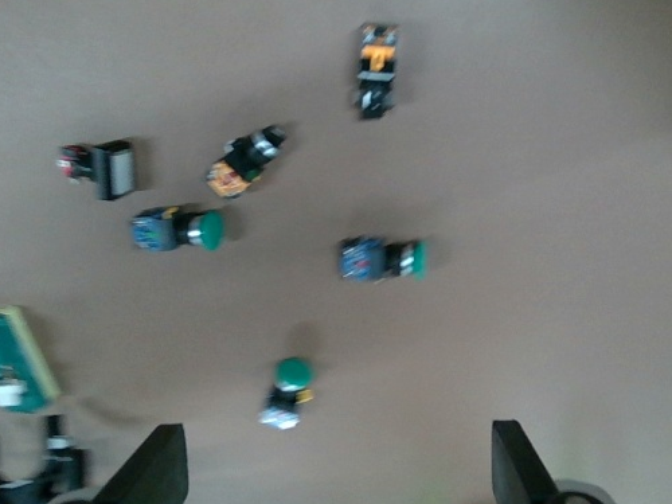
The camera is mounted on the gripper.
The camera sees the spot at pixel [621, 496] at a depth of 61.9 cm.
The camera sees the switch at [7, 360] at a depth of 57.2 cm.
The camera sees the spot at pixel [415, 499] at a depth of 65.2 cm.
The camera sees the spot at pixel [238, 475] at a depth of 66.2 cm.
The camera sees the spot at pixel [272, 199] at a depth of 50.5 cm.
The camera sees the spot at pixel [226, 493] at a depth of 67.8 cm.
